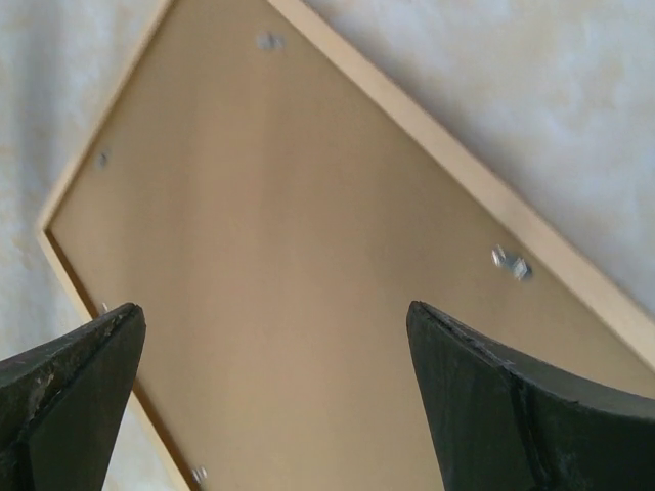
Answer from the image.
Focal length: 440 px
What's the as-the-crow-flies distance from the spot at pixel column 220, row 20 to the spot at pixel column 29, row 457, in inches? roughly 13.1 inches
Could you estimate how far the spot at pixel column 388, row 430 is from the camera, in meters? Roughly 0.285 meters from the viewpoint.
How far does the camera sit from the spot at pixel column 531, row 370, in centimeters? About 9.2 centimeters.
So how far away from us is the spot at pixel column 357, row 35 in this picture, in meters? 0.284 meters.
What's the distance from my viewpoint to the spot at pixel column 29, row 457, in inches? Roughly 3.0 inches.
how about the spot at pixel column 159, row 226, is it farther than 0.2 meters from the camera yes
